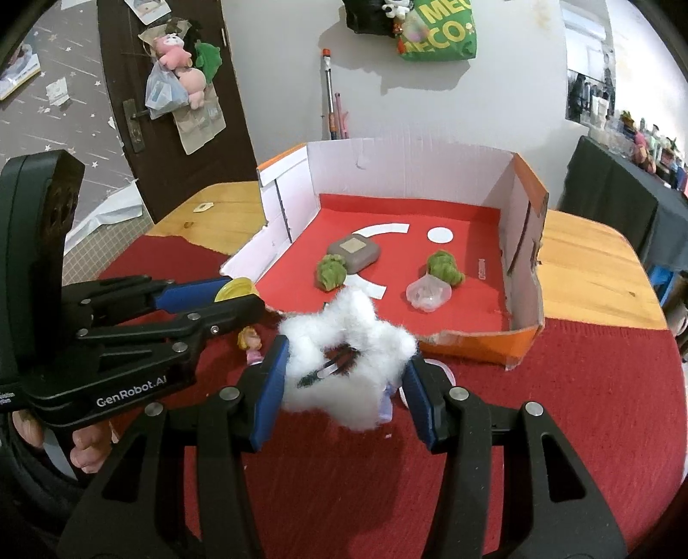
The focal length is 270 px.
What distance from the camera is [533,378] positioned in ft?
0.52

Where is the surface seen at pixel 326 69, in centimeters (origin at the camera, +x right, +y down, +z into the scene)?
(-7.6, -97.2, 98.5)

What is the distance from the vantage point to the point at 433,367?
9.3cm

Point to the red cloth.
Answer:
[602, 408]

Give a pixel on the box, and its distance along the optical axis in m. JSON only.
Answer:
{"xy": [523, 340], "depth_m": 0.142}

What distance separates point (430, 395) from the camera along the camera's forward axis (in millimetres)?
75

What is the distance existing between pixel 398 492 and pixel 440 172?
325mm

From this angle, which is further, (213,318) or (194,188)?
(194,188)

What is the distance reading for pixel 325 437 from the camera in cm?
15.9

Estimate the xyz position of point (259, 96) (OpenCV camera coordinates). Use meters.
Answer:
(-0.481, -1.029, 1.233)

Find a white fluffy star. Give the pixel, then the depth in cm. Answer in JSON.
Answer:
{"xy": [344, 353], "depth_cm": 11.6}

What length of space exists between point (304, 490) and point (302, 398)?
3.71 inches

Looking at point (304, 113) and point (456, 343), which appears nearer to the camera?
point (456, 343)

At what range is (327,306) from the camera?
12.4cm

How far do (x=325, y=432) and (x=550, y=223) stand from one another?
16.24 inches

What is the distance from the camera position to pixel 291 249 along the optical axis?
32.7 centimetres

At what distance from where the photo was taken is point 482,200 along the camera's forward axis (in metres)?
0.29

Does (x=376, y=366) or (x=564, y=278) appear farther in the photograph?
(x=564, y=278)

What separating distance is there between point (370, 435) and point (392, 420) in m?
0.02

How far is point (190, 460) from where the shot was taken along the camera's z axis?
5.72 inches

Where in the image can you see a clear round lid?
(449, 371)

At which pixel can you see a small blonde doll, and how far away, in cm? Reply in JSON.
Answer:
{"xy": [250, 344], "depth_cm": 21.3}
